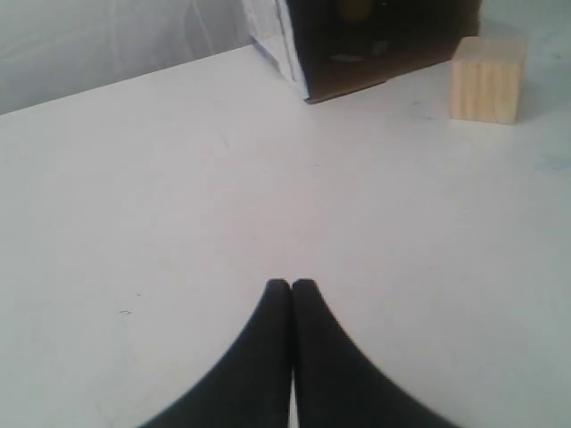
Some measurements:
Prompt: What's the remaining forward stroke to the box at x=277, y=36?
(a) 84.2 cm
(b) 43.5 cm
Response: b

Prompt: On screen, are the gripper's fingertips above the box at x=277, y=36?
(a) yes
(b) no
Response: b

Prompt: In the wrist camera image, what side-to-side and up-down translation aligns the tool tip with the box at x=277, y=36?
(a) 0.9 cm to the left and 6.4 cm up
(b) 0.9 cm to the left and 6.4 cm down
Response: a

